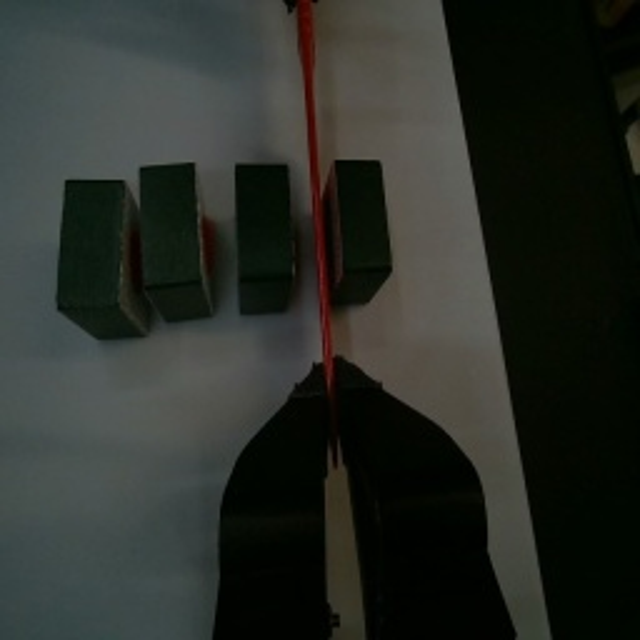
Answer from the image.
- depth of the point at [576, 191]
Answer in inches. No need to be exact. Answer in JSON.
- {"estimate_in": 8}
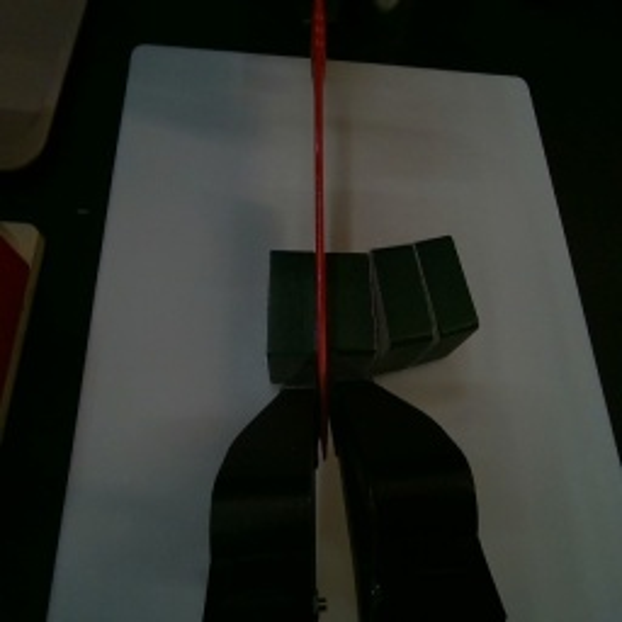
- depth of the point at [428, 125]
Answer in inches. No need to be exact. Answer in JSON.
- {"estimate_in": 10}
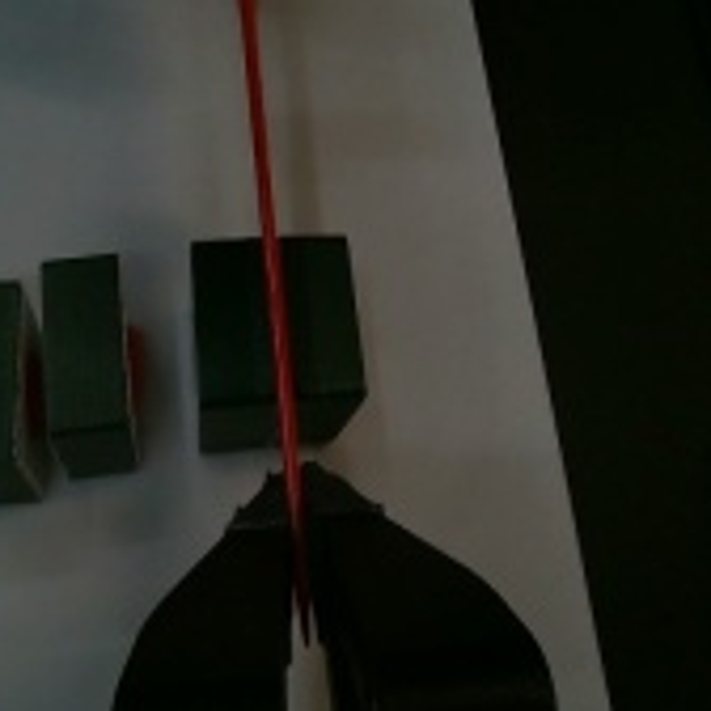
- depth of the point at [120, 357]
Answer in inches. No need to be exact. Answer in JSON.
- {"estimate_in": 6}
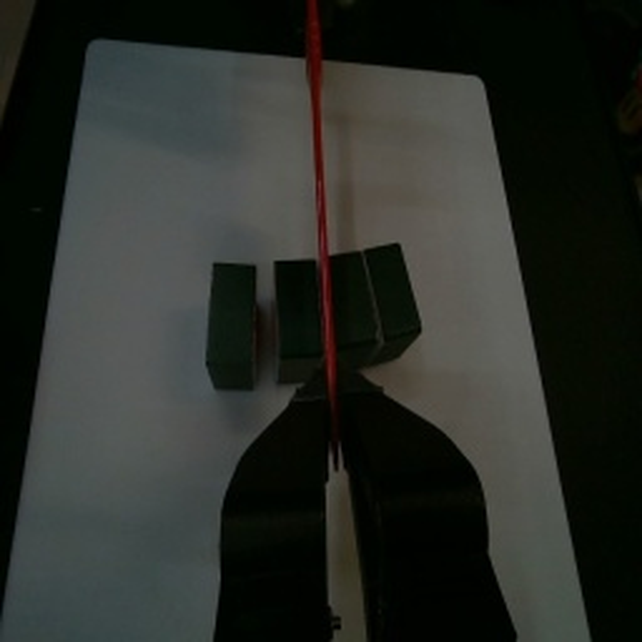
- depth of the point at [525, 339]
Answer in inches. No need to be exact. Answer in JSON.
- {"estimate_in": 8}
